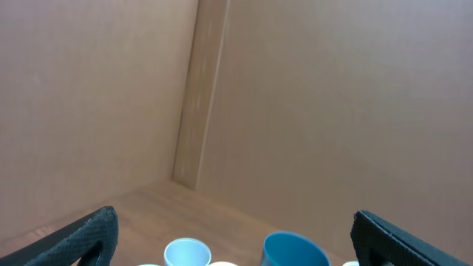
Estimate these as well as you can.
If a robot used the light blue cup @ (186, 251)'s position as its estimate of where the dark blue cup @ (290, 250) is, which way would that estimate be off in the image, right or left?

left

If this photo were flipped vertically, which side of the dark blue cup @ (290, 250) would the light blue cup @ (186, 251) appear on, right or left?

left

